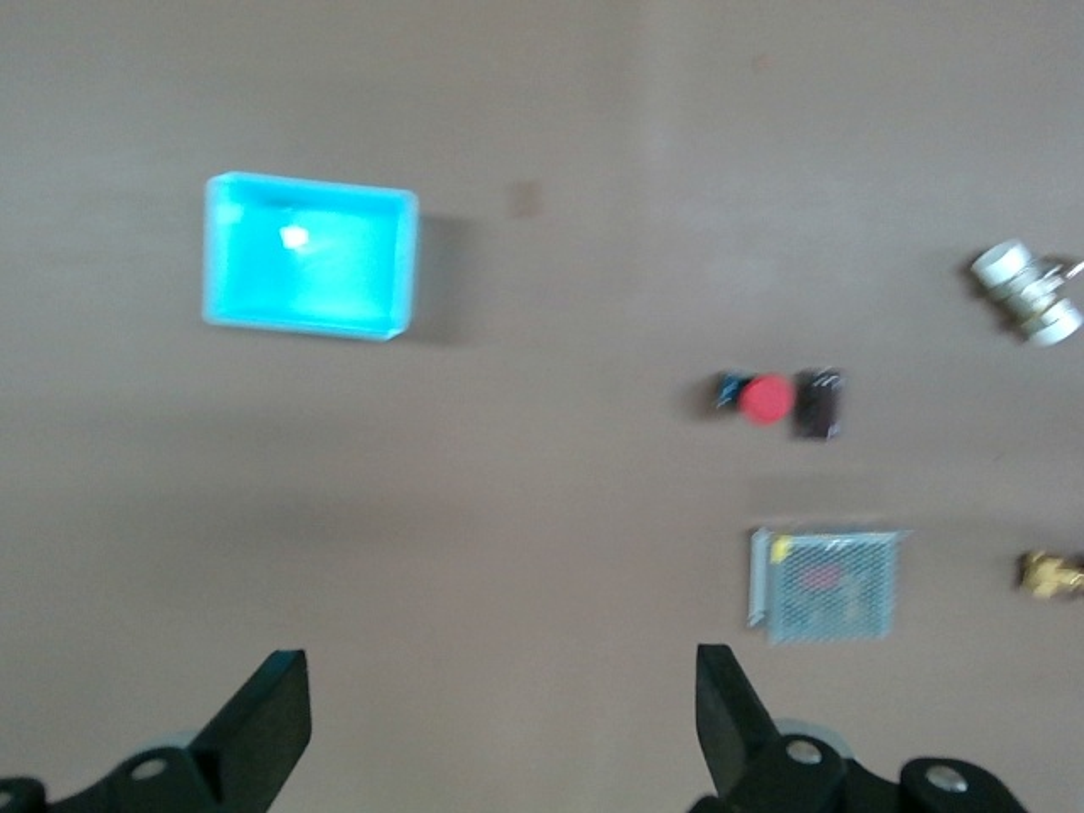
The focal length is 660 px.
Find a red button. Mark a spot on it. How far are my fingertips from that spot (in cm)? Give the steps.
Where the fingertips would meet: at (506, 662), depth ~ 16.4 cm
Red button: at (766, 398), depth ~ 55.7 cm
Forward = object depth - fingertip depth = 55.7 - 16.4 = 39.3 cm
Right of the fingertips ~ 19.6 cm
Down from the fingertips ~ -7.5 cm
Distance = sqrt(forward**2 + right**2 + down**2) = sqrt(39.3**2 + 19.6**2 + (-7.5)**2) = 44.6 cm
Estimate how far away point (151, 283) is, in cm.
55.6
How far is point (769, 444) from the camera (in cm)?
60.5
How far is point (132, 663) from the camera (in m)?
0.612
